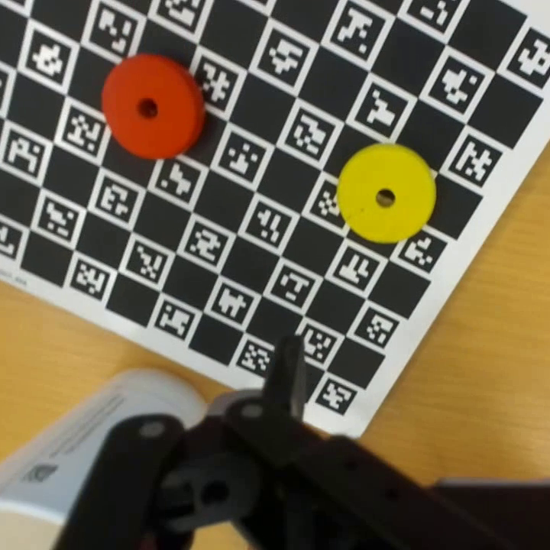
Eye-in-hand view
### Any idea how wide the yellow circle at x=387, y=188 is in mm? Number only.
36

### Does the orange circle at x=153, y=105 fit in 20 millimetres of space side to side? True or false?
false

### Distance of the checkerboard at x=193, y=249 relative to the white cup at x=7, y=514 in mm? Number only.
112

